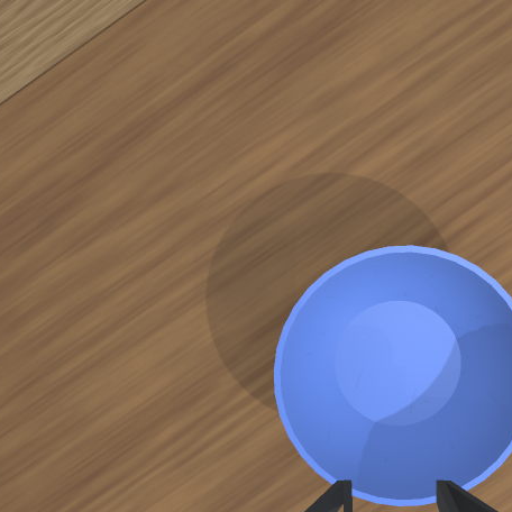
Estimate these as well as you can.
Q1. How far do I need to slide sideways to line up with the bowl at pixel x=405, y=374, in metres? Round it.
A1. Right by 0.02 m

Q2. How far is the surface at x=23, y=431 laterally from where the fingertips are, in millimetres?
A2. Left by 175 mm

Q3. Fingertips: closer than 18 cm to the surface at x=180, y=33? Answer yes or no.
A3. No

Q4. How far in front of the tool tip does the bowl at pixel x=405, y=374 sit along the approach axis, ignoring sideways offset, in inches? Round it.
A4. 8 in

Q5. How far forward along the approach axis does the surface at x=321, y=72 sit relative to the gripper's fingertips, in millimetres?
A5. 198 mm

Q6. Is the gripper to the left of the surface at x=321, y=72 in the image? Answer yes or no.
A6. No

